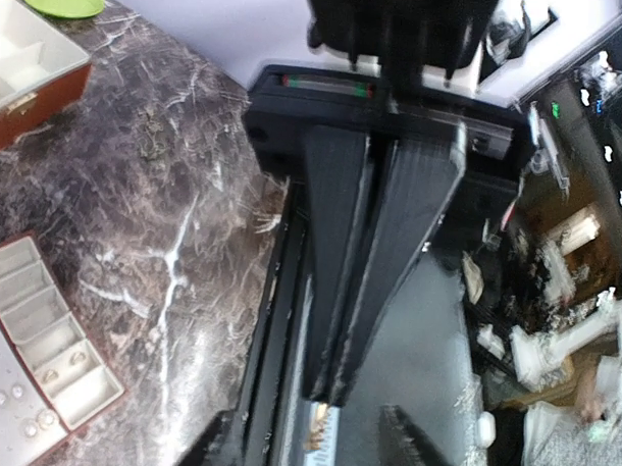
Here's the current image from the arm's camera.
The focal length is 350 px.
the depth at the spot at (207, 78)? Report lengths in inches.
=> 21.8 inches.
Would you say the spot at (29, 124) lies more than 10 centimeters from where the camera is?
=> Yes.
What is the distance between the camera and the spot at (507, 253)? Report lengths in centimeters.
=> 318.6 centimeters.
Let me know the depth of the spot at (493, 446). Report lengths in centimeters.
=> 56.4 centimeters.
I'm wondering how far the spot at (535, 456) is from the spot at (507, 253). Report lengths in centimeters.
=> 294.4 centimeters.
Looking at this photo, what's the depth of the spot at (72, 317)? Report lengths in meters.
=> 0.219 meters.
